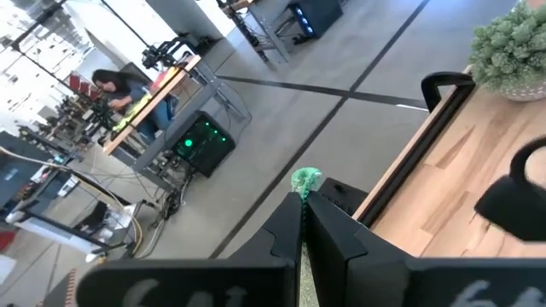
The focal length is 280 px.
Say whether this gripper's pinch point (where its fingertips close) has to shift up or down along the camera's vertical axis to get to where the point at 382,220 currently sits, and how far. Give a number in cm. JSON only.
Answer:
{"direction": "down", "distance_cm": 9.6}

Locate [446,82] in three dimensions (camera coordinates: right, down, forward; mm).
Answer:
(350, -152, 561)

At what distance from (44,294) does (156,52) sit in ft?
10.09

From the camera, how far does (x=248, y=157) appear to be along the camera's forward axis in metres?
2.54

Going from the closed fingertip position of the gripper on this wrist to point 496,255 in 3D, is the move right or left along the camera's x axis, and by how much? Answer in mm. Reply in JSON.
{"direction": "right", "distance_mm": 286}

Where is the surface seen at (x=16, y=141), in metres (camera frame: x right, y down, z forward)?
(-2.252, -0.125, 2.375)

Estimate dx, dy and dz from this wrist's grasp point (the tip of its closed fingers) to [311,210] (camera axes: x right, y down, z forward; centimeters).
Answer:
(0.1, -0.2, -2.2)

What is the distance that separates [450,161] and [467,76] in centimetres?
18.5

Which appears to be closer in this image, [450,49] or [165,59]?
[450,49]

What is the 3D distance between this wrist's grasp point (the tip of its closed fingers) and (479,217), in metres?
0.42

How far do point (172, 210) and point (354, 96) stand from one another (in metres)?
2.00

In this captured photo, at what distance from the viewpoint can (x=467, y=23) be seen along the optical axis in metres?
1.96

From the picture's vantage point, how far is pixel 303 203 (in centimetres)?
9.6

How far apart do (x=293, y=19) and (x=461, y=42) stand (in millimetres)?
2080

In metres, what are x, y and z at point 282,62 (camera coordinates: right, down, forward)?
(0.088, -1.170, 3.448)

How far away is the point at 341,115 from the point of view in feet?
6.99

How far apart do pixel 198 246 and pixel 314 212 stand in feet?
7.45

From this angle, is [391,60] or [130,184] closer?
[391,60]

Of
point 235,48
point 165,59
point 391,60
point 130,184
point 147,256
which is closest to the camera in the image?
point 391,60

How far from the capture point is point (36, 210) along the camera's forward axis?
95.98 inches

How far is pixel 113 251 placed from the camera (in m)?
2.83

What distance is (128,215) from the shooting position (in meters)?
2.89

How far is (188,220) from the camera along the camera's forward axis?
247.7 centimetres

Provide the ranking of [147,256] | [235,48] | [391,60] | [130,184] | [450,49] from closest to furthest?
1. [450,49]
2. [391,60]
3. [147,256]
4. [130,184]
5. [235,48]

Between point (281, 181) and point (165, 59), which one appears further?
point (165, 59)

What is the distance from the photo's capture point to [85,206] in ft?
10.72

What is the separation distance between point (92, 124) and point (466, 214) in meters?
3.03
